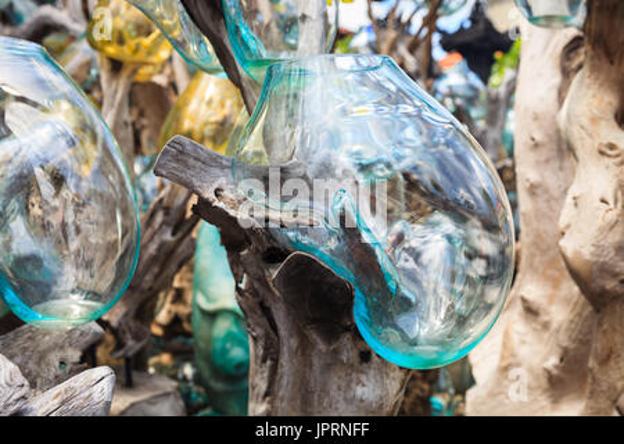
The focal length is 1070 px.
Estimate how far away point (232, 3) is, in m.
0.860
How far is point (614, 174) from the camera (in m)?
1.144
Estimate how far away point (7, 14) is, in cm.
164.2
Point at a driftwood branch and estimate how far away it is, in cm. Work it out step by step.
Pixel: (286, 308)
Edges: (172, 139), (358, 414)
Apparent size = √((358 − 172)² + (414 − 139)²) = 332 px
Actual size ≈ 28.3 cm
Depth = focal length × actual size ÷ apparent size = 1070 × 28.3 ÷ 332 = 91.2 cm
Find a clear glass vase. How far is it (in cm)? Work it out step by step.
Pixel: (383, 200)
Edges: (278, 64), (483, 336)
Apparent size = √((483 − 278)² + (336 − 64)²) = 341 px
Actual size ≈ 23.6 cm
Depth = focal length × actual size ÷ apparent size = 1070 × 23.6 ÷ 341 = 74.1 cm
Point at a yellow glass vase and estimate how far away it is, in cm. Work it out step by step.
Pixel: (204, 113)
Edges: (161, 146), (236, 88)
Apparent size = √((236 − 161)² + (146 − 88)²) = 95 px
Actual size ≈ 10.5 cm
Depth = focal length × actual size ÷ apparent size = 1070 × 10.5 ÷ 95 = 118.3 cm
